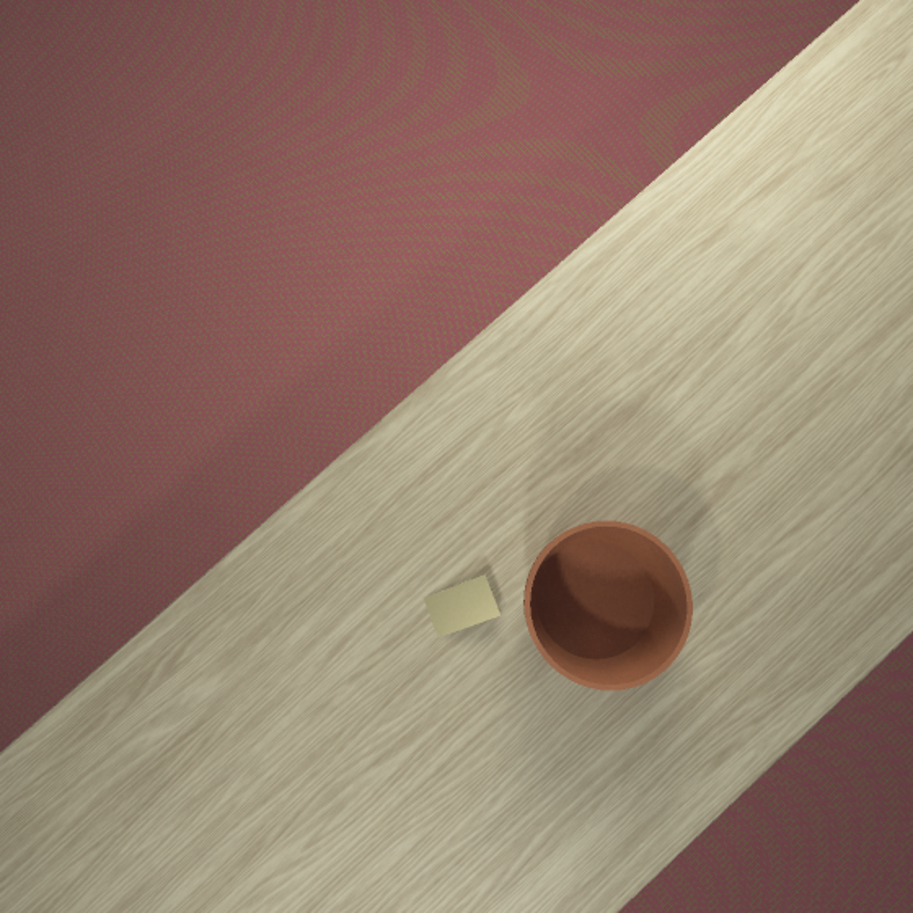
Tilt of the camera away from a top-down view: 8°
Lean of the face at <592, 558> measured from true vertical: 90°
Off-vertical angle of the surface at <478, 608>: 75°
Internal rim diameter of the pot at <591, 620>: 13.6 cm
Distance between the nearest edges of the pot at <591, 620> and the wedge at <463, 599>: 2.6 cm
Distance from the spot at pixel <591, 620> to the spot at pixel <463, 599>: 12.5 cm
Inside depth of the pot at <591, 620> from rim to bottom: 8.1 cm
